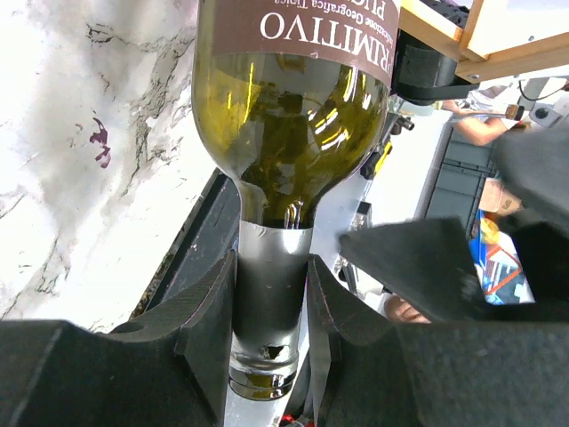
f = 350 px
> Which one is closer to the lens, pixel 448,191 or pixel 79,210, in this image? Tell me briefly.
Pixel 79,210, I think.
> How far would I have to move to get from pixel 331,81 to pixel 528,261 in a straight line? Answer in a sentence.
My estimate is 14.9 centimeters.
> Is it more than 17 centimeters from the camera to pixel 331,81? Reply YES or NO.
NO
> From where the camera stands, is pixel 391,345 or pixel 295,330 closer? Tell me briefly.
Looks like pixel 391,345.
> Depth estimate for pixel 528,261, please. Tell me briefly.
Approximately 18.0 centimeters.
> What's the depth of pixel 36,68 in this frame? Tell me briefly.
Close to 13.7 centimeters.
